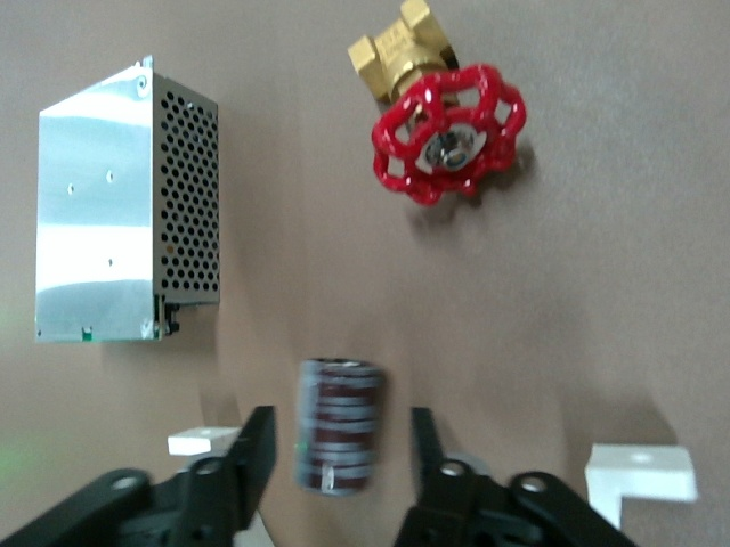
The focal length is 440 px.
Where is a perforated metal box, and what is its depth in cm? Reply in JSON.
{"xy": [126, 205], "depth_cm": 20.3}
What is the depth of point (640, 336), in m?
0.14
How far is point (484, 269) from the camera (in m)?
0.16
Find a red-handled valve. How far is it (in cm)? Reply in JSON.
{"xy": [446, 129], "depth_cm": 12.8}
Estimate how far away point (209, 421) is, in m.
0.22
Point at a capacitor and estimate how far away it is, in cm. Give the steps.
Position in the image: (339, 424)
Edges: (298, 424), (379, 430)
Span in the image = √((379 - 298)² + (430 - 424)²) = 81 px
Physical span ≈ 3.3 cm
Depth = focal length · physical span / span in the image = 440 · 3.3 / 81 = 17.9 cm
